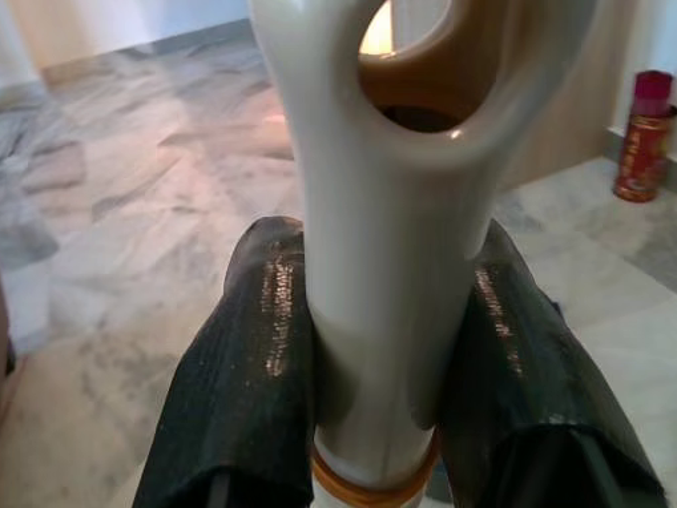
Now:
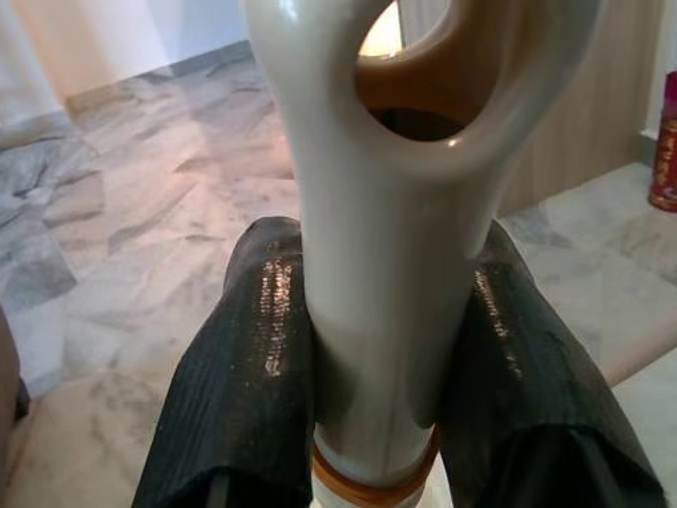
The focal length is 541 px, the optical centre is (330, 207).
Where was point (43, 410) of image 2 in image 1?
[30, 366]
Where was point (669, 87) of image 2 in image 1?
[638, 86]
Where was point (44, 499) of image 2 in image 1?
[36, 448]
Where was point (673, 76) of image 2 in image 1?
[642, 76]
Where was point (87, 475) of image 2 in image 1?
[78, 426]
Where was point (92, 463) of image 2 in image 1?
[83, 415]
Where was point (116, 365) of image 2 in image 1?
[104, 326]
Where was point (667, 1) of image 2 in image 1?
[638, 8]
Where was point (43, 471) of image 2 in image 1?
[33, 422]
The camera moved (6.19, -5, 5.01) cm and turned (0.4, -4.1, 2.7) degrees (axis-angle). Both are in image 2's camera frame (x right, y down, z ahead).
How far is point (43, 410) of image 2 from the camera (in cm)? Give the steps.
Same point in image 1: (30, 366)
Lens distortion: small
Without the rotation = (30, 366) rotated by (-0.4, 4.1, -2.7) degrees = (86, 377)
Disparity in x = 86 − 43 = 43 px
Pixels from centre = 86 − 330 = -244 px
Depth = (focal length × move right − pixels from centre × move ahead) / disparity = (541 × 6.19 − (-244) × 5.01) / 43 = (3348.79 − (-1222.44)) / 43 = 4571.23 / 43 = 106.3 cm
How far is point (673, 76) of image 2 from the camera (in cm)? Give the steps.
Same point in image 1: (642, 76)
Lens distortion: small
Without the rotation = (642, 76) rotated by (-0.4, 4.1, -2.7) degrees = (688, 58)
Disparity in y = 58 − 76 = -18 px
Pixels from centre = 58 − 207 = -149 px
Depth = (focal length × move down − pixels from centre × move ahead) / disparity = (541 × (-5) − (-149) × 5.01) / (-18) = (-2705 − (-746.49)) / (-18) = -1958.51 / (-18) = 108.8 cm
